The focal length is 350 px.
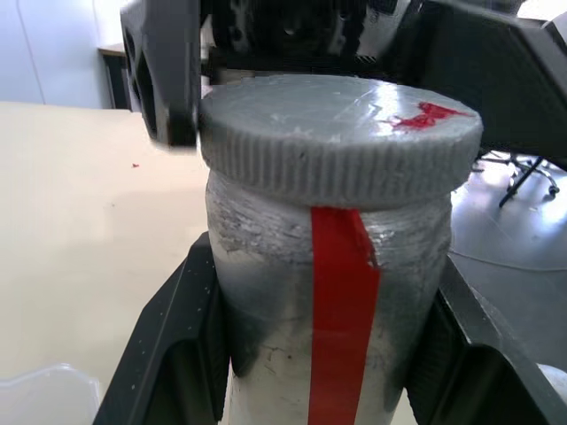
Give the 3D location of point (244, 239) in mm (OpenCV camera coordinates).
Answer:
(-6, 4, 57)

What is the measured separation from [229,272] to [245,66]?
0.077 m

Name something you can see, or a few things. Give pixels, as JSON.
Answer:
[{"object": "box", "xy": [44, 393]}]

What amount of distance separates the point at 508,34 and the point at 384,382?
7.7cm

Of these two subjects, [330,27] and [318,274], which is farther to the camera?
[330,27]

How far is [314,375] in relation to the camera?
2.48 inches

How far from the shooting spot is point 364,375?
0.064 meters

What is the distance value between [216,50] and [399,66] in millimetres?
59

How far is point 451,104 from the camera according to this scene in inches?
2.54

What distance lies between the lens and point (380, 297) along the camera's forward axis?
0.185 feet

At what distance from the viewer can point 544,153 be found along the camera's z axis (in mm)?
67

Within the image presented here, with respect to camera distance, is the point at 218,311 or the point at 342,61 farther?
the point at 342,61

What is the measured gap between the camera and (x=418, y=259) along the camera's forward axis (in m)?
0.057

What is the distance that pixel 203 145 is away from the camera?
0.060 meters

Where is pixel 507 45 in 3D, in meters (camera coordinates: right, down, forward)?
(0.048, -0.036, 0.073)

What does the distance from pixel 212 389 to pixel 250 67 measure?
9.4 cm

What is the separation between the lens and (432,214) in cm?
5.7
